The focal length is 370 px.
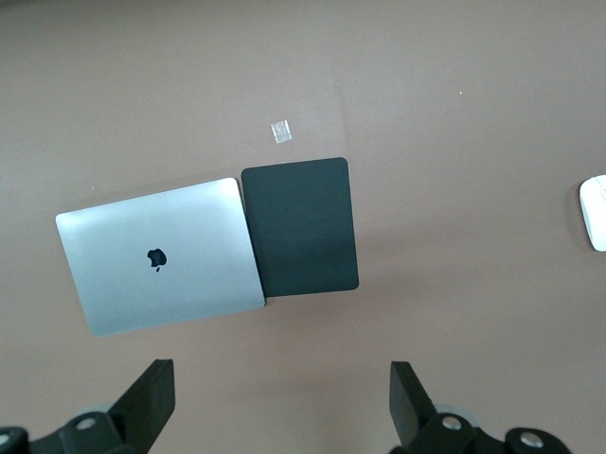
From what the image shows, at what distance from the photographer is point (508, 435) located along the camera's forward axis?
0.321 feet

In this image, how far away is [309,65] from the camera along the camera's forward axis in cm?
52.8

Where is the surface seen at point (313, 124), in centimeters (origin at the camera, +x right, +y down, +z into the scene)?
(1.2, -15.8, 54.2)

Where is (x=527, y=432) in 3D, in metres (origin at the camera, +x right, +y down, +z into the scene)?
(0.059, 0.054, 0.097)

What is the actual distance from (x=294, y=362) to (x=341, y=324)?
0.336ft

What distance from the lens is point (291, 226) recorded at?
0.57 metres

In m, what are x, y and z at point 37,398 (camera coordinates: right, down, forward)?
(-0.479, 0.299, 0.650)

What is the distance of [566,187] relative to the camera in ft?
1.77

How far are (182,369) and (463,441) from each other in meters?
0.61

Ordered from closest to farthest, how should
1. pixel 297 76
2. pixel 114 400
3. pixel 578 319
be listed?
pixel 297 76, pixel 578 319, pixel 114 400

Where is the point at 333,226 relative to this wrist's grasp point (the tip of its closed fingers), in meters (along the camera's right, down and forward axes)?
(0.053, -0.069, 0.400)

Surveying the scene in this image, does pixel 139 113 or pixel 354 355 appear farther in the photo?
pixel 354 355

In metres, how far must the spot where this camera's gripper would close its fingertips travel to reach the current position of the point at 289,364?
0.47

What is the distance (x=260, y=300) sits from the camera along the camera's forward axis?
0.58 metres

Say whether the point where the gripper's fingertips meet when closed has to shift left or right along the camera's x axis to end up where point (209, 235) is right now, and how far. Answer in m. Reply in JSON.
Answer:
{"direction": "left", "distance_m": 0.138}

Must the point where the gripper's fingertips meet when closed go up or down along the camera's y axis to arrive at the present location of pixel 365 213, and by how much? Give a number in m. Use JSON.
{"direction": "up", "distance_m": 0.089}

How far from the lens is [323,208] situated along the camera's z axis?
560 millimetres

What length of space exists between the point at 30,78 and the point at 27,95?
0.085 ft

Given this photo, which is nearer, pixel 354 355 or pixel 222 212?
pixel 222 212

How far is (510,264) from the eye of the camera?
56.2 cm

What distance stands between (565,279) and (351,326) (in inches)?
13.31

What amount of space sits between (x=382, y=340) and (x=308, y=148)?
1.073 feet

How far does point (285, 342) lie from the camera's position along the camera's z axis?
0.60 meters

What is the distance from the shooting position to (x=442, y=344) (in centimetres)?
58.9

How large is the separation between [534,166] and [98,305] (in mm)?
713

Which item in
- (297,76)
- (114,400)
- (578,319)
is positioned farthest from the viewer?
(114,400)
